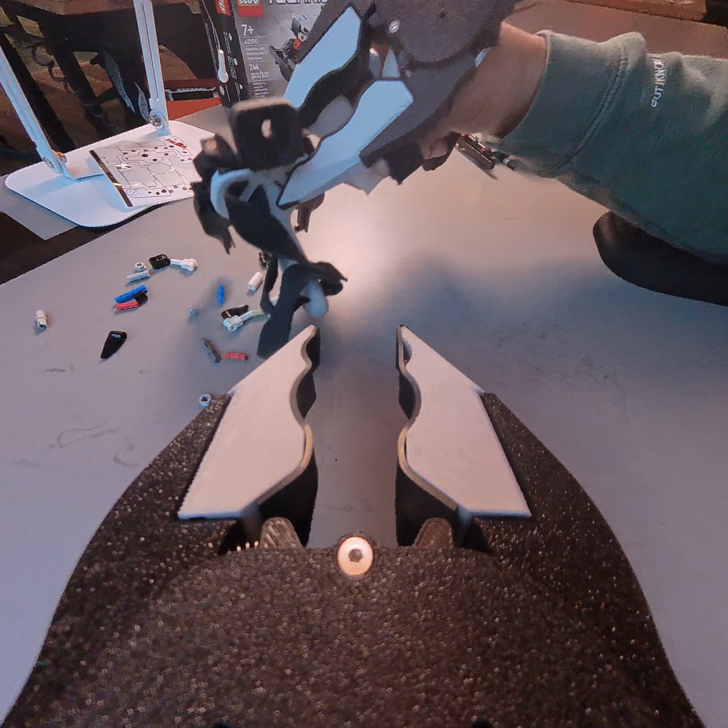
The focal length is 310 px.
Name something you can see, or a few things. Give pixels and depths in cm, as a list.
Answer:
- printed sheet (117,173): 32.7 cm
- grey table (473,315): 26.3 cm
- Lego box (256,47): 40.3 cm

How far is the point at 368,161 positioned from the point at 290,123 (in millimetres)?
48

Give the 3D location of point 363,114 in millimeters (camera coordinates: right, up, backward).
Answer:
(0, 145, -177)

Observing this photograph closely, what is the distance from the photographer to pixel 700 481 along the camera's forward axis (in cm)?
19.2

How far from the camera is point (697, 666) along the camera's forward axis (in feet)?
0.468

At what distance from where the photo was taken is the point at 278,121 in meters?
0.158

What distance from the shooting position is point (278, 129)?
16.0 cm

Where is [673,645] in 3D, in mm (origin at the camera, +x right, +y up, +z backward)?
(148, -135, -147)

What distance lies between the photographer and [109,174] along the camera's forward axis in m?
0.323

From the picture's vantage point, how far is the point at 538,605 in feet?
0.153

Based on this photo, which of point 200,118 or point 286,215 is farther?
point 200,118

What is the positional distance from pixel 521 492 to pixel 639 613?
0.077 feet

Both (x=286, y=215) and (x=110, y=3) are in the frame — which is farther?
(x=110, y=3)

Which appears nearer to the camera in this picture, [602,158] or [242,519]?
[242,519]

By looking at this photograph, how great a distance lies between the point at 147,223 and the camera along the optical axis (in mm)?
307

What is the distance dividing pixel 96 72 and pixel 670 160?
3.424 m

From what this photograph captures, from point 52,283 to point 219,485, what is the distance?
0.309 m

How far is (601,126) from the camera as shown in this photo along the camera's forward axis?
0.684ft
